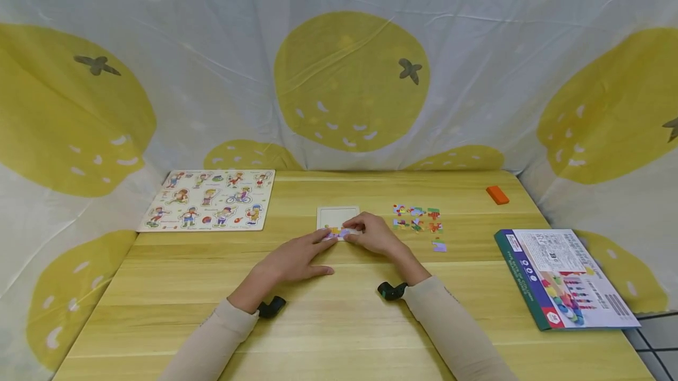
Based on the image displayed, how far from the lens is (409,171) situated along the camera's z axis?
74.5 cm

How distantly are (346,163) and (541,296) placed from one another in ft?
1.784

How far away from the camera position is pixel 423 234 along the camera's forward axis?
0.602 m

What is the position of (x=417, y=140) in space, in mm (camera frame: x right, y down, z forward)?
(198, -139, 625)

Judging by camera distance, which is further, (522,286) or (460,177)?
(460,177)

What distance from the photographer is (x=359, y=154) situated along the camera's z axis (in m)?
0.675

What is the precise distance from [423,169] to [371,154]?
18.2 centimetres

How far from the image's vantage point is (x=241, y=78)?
51.7 cm

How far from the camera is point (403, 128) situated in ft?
1.953

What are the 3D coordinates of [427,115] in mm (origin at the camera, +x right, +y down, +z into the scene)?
(200, -189, 564)

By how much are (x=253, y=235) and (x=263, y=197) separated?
12.0 centimetres

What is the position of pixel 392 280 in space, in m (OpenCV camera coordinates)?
(0.111, 0.210, 0.523)

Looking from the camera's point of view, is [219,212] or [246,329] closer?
[246,329]

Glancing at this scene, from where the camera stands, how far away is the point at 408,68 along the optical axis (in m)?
0.485

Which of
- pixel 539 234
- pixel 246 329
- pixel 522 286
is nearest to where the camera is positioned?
pixel 246 329

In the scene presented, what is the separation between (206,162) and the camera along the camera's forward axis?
28.32 inches

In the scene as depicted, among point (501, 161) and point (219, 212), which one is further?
point (501, 161)

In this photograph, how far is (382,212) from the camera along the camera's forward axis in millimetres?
648

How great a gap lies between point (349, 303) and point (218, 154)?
0.537 m

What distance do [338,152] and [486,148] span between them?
1.299ft

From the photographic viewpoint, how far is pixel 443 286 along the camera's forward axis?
44.6 centimetres

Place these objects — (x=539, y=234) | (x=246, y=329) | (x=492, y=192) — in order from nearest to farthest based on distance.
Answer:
1. (x=246, y=329)
2. (x=539, y=234)
3. (x=492, y=192)

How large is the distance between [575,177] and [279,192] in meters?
0.720
